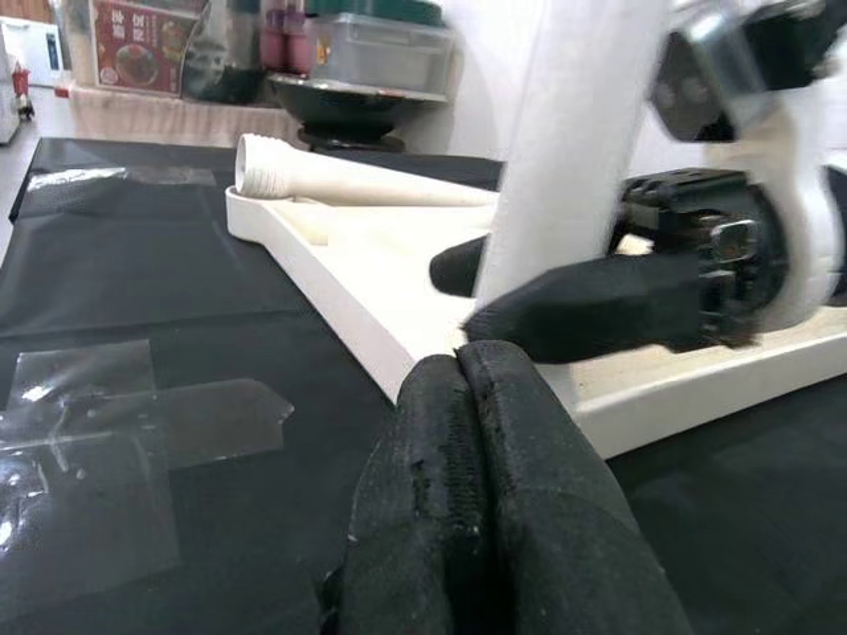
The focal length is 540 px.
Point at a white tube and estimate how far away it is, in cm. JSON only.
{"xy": [596, 58], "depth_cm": 14.0}
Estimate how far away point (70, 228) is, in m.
0.413
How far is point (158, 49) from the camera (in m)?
1.145
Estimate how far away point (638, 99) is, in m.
0.146
